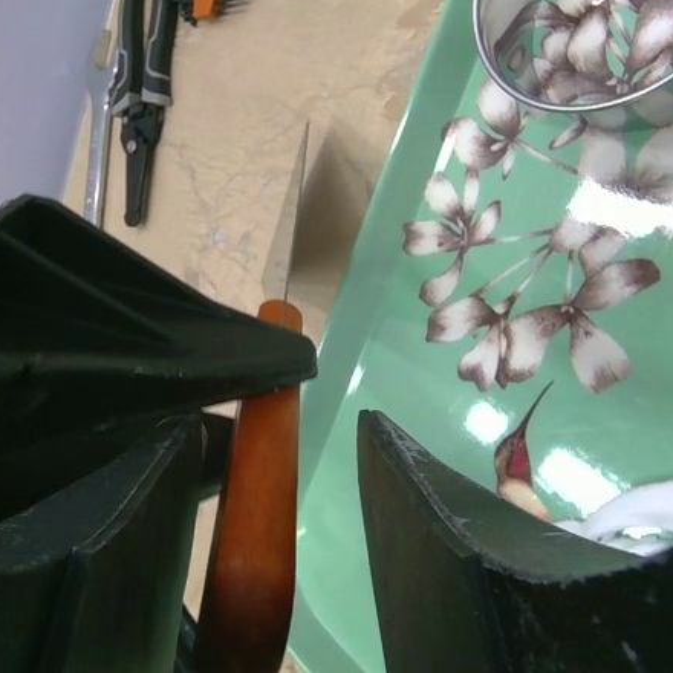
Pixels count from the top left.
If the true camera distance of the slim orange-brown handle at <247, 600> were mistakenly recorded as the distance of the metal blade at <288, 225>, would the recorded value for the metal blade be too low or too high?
too low

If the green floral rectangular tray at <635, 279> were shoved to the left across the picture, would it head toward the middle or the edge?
the middle

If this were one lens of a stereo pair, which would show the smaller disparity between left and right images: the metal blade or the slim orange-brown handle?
the metal blade

